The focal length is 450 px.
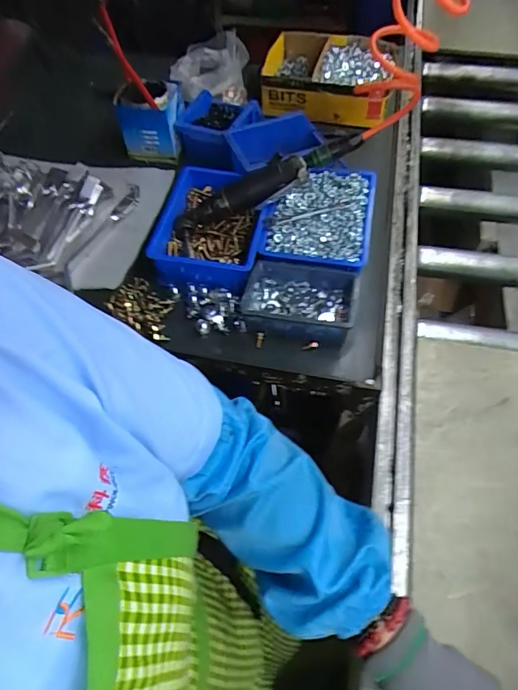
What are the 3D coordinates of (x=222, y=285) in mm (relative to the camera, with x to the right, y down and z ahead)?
(-52, -85, 644)

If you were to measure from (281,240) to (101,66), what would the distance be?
69.0cm

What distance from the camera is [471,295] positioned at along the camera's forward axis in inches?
47.17

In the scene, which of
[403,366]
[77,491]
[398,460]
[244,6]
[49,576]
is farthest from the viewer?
[244,6]

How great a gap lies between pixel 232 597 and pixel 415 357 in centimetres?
37.7

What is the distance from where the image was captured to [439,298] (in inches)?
49.24

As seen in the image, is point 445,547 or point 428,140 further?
point 428,140

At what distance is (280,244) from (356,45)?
0.564 m

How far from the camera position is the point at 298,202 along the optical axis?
26.37 inches

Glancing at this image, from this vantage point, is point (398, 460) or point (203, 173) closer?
point (398, 460)

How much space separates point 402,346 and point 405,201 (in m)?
0.299

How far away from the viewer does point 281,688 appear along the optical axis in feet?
2.171

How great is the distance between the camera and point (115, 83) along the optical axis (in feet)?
3.180

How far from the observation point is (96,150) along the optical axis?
112.9 cm

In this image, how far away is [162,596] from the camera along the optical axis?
256 millimetres

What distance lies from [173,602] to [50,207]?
0.675 metres

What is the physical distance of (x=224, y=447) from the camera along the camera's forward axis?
14.76 inches

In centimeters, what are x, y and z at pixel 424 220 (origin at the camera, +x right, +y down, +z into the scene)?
(30.9, -23.2, 83.8)

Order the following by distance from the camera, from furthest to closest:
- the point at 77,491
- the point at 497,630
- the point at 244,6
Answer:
the point at 244,6, the point at 497,630, the point at 77,491

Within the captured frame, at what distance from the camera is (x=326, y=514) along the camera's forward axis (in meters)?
0.376

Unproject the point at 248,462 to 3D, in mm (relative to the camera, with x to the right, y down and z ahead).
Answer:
(-9, 101, 385)

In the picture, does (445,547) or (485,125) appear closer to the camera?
(445,547)

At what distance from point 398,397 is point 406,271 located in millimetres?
221
